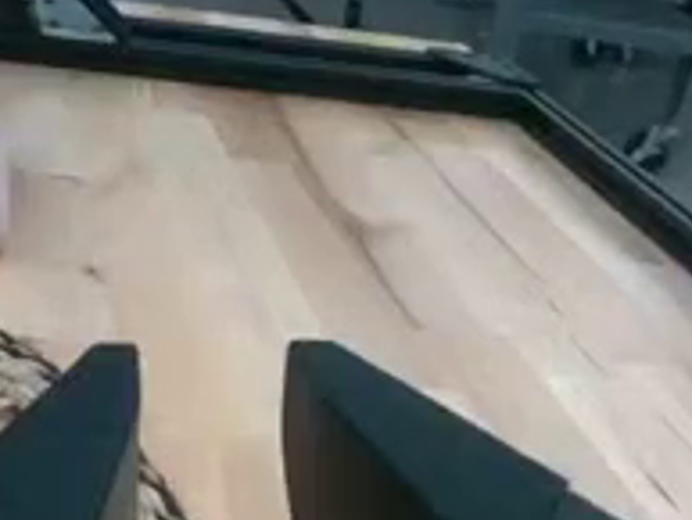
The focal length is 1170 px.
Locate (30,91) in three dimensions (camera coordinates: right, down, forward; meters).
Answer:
(-0.186, -0.099, 0.664)

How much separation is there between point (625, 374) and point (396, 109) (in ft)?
1.008

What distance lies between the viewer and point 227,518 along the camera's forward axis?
37.3cm

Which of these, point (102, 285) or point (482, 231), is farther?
point (482, 231)

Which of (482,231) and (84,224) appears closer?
(84,224)

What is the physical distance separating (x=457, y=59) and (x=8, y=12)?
1.117ft

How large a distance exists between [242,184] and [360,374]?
1.721 feet

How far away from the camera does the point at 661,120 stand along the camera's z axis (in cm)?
373.4

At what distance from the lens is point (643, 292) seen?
2.040ft

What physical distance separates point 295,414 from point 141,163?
523mm

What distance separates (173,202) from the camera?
1.880 ft

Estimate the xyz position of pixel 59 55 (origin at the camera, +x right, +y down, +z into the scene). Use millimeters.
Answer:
(-182, -130, 716)

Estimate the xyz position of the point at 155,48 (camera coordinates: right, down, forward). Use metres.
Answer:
(-0.125, -0.139, 0.749)

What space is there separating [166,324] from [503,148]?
356 millimetres

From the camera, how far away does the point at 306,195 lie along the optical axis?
0.624 meters

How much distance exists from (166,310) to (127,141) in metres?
0.182

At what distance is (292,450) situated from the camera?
102 millimetres

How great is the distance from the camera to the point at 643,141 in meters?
3.557

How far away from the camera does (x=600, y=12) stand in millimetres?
3653

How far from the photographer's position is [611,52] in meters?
4.249
